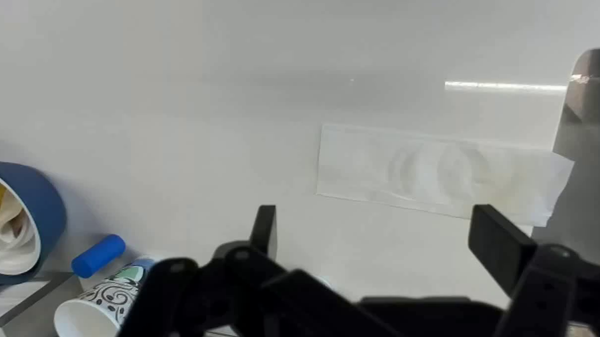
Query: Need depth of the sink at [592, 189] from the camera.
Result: 14.1 inches or so.
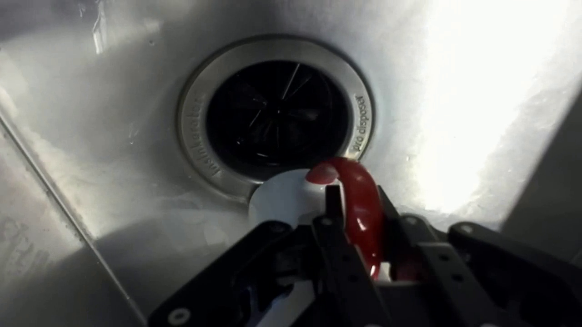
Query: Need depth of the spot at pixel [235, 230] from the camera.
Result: 9.9 inches or so.
